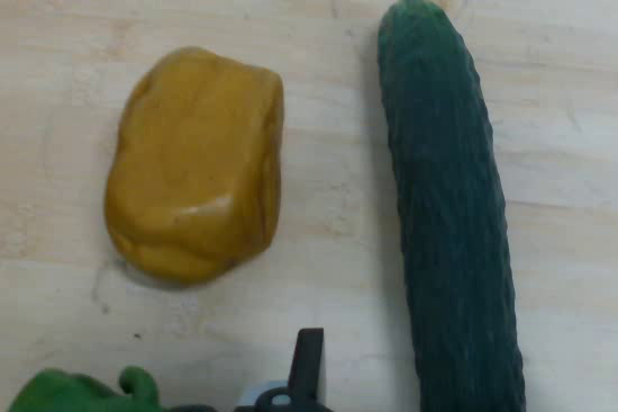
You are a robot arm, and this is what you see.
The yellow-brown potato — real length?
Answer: around 3.3 inches
